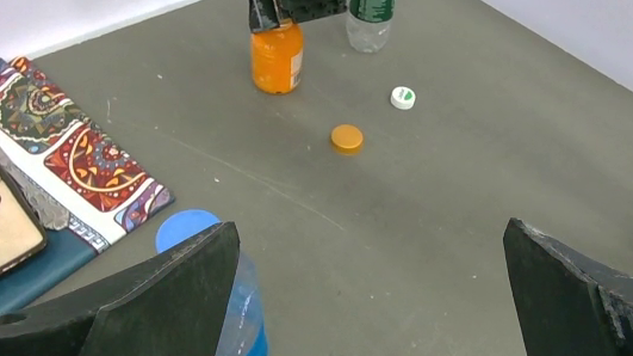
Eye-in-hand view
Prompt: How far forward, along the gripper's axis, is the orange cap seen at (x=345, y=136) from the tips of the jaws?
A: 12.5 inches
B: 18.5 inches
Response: A

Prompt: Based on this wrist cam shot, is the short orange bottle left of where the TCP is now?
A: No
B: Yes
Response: B

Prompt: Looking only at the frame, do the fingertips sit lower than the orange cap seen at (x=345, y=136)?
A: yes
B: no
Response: A

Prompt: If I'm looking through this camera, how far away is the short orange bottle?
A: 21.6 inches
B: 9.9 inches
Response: A

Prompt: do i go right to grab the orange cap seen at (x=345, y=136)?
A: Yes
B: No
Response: B

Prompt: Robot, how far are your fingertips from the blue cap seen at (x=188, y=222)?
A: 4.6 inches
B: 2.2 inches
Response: A

